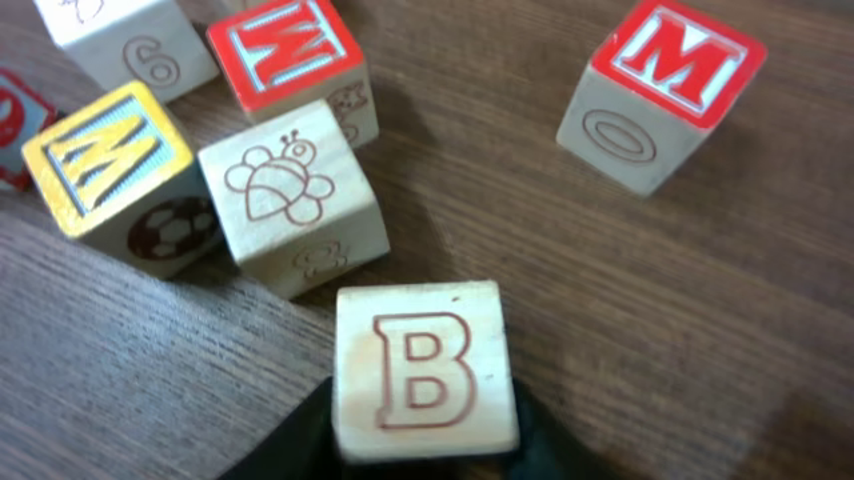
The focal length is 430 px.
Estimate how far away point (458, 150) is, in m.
0.124
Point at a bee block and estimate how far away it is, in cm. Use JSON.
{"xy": [295, 194], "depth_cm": 8.8}
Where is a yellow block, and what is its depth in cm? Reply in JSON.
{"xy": [115, 168], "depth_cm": 9.0}
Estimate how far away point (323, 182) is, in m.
0.089
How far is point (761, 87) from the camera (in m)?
0.129
